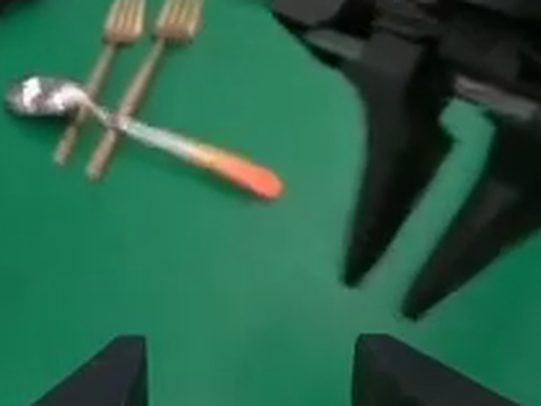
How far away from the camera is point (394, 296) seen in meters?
0.391

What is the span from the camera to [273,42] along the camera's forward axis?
57.0cm

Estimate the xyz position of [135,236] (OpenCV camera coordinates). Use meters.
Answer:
(-0.065, 0.016, 0.398)

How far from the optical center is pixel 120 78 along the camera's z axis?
507 mm

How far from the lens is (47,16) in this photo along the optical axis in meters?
0.558

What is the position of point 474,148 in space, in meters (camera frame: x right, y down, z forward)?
(0.115, -0.031, 0.500)

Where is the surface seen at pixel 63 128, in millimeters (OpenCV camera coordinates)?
(-116, -42, 460)

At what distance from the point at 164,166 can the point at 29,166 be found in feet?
0.232

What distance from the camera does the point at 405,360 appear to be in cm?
9.8

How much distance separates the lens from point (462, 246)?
286 millimetres

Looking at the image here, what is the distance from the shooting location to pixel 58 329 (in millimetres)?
345

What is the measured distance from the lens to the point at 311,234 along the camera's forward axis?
0.419 m

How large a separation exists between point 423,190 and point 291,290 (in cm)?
9.7

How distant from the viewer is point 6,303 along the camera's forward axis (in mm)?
351

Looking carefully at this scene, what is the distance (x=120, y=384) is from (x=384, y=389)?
0.030m

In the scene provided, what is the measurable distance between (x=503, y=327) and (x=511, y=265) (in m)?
0.044
